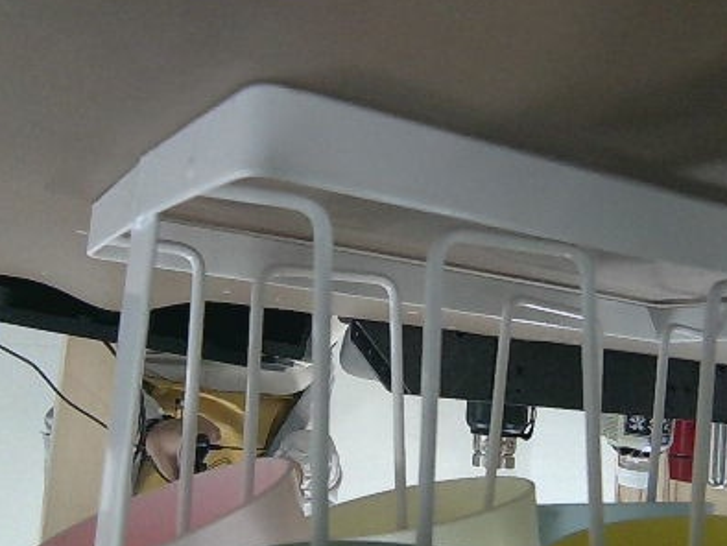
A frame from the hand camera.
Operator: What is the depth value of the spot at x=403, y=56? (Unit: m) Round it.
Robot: 0.12 m
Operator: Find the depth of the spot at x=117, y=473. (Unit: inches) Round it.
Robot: 7 in
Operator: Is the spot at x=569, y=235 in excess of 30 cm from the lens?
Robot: no
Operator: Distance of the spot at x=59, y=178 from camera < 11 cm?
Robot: no
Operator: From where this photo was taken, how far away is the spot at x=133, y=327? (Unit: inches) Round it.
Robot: 7 in
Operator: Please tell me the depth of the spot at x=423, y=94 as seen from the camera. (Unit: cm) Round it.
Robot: 13 cm
